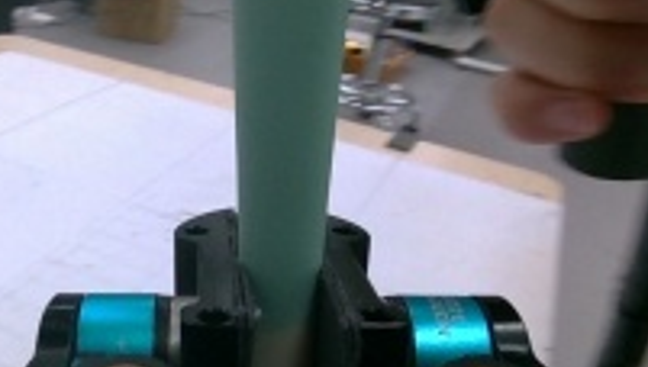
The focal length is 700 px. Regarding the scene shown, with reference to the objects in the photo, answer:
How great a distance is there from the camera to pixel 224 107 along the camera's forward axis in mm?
593

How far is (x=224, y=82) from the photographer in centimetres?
271.2

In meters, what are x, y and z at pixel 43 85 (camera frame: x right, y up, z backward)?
(-0.238, 0.085, -0.573)

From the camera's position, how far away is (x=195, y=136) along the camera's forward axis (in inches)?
20.86

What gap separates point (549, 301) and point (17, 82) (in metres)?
0.44

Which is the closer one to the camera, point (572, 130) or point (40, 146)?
point (572, 130)

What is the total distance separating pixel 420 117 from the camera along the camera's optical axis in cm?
266.2

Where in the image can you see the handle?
(294, 46)

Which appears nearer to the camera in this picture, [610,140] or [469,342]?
[469,342]

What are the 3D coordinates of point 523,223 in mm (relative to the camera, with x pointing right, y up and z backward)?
(130, -28, -497)

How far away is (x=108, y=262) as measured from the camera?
356 mm

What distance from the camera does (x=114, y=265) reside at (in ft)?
1.16

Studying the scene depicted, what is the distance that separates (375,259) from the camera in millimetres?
417

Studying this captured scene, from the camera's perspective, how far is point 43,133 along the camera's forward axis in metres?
0.48

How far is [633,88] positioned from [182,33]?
322.3 centimetres

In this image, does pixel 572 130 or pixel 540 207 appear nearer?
pixel 572 130

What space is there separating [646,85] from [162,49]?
2.94 m

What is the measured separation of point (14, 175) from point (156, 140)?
117 millimetres
